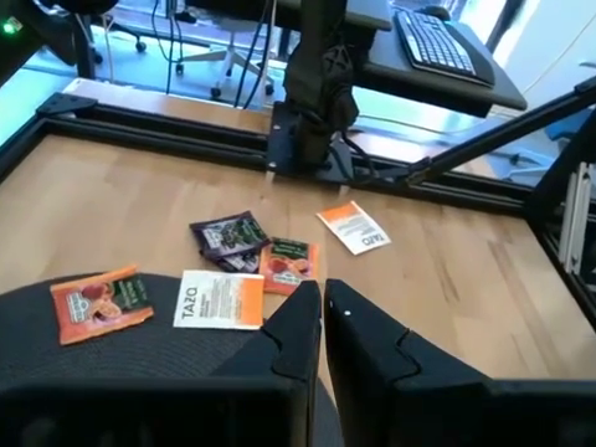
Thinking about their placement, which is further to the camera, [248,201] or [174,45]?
[174,45]

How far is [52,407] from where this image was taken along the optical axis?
3.5 centimetres

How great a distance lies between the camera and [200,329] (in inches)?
14.40

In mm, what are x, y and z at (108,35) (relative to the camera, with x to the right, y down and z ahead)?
(-1243, -1235, 2593)

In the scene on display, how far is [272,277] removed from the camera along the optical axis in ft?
1.402

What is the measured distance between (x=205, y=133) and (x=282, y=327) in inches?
21.71

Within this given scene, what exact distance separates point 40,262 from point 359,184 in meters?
0.408

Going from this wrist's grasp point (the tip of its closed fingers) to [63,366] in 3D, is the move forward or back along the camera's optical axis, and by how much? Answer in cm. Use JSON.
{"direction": "forward", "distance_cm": 20.5}

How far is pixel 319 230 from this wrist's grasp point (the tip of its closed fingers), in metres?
0.401

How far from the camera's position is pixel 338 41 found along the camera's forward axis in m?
0.473

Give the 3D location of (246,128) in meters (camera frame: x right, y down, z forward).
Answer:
(-0.082, -0.150, 0.633)

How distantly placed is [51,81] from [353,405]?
2.627 meters

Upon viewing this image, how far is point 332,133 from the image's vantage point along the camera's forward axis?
1.792 ft

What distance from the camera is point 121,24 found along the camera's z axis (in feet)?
8.525

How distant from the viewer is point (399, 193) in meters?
0.600

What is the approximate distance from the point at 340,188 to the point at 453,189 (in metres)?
0.183

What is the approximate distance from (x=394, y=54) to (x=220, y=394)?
0.953m

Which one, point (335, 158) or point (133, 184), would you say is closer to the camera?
point (133, 184)

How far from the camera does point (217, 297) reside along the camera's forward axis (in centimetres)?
39.2

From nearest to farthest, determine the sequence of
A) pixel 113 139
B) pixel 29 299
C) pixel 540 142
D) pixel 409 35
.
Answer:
pixel 29 299
pixel 113 139
pixel 409 35
pixel 540 142

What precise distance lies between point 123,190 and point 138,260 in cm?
11.7

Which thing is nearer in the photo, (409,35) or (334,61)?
(334,61)

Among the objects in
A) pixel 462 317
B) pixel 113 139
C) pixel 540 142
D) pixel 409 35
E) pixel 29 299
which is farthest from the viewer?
pixel 540 142

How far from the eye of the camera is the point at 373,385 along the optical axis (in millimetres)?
68

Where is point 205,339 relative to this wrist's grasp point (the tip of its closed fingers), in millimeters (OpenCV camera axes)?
(-91, 85, 250)

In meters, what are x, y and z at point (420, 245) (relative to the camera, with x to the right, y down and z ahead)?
(0.160, 0.029, 0.531)

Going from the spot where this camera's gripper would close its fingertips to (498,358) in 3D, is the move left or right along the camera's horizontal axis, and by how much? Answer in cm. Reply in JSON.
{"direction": "right", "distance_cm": 20.2}
